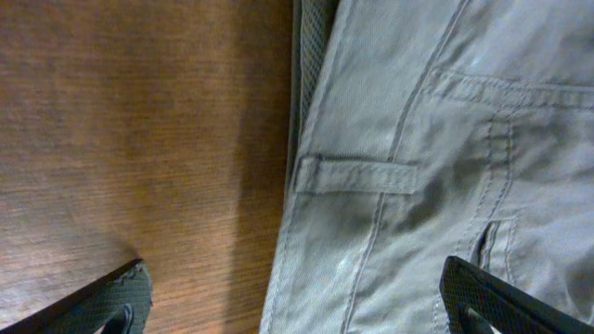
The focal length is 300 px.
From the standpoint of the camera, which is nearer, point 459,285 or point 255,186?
point 459,285

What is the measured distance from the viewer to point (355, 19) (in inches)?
3.95

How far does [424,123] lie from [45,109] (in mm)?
129

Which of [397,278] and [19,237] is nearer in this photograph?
[19,237]

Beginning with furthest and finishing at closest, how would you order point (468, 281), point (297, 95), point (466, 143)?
1. point (466, 143)
2. point (297, 95)
3. point (468, 281)

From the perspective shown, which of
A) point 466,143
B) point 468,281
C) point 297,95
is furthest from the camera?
point 466,143

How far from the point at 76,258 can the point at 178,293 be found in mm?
34

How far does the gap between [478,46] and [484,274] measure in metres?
0.093

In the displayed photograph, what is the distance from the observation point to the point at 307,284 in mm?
119

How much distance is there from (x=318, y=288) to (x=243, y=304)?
0.030 meters

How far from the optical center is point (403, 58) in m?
0.111

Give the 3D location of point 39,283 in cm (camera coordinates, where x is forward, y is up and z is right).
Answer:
(9.1, -3.5, -7.9)

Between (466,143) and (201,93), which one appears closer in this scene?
(201,93)

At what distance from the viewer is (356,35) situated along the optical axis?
10.2cm

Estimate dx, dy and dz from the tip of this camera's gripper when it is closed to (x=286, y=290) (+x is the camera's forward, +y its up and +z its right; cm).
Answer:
(2.2, -1.4, -0.4)

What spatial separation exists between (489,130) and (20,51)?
0.564ft

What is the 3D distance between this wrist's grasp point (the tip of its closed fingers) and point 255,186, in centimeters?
3.3

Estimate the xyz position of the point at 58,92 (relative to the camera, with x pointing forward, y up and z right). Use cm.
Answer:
(8.3, 2.1, -6.7)

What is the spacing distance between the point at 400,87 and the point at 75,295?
118mm

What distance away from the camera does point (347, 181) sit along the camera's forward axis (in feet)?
0.379

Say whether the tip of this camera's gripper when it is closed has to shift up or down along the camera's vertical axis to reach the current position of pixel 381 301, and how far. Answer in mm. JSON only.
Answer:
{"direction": "down", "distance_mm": 27}

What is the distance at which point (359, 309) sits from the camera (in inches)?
5.26

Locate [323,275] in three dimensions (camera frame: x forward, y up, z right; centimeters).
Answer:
(12.1, -4.3, 1.0)

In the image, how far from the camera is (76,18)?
81mm

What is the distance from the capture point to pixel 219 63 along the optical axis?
3.78 inches

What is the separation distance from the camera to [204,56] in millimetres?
94

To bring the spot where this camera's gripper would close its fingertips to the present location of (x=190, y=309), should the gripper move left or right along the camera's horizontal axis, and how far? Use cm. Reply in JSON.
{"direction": "left", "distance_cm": 3.9}
